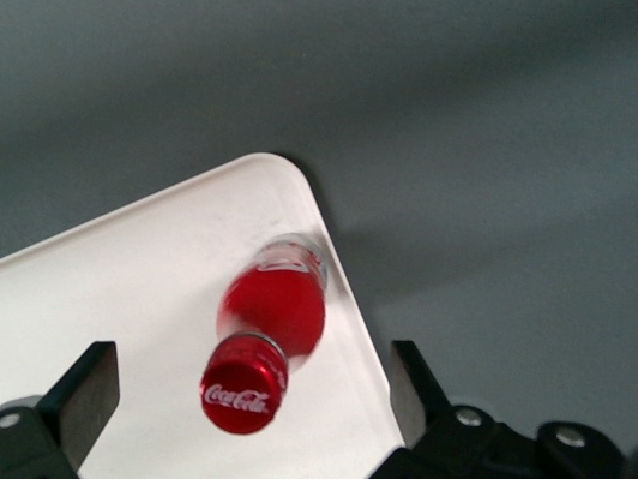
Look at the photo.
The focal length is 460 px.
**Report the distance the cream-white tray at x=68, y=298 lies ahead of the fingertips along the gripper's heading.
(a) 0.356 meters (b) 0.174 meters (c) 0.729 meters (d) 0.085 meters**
b

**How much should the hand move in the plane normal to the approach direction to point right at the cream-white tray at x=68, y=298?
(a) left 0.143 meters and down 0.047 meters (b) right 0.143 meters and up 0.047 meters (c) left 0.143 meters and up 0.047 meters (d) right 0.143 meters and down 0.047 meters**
a

